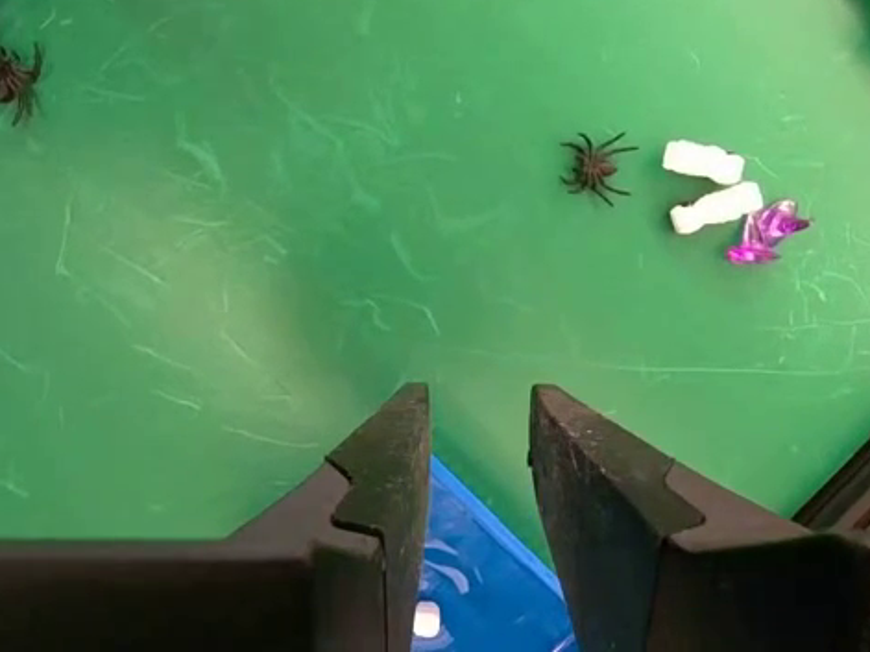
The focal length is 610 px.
the small black spider @ (6, 78) distance from viewpoint - 0.224 m
forward gap from fingertips along the gripper's pointing direction to the small white trinket @ (721, 207) - 0.154 m
the small white trinket @ (721, 207) up/down offset (gripper frame) - 0.010 m up
shift to point the jaws at the small black spider @ (6, 78) - 0.173 m left, 0.061 m up
side offset from the jaws to the small white trinket @ (721, 207) - 0.108 m right
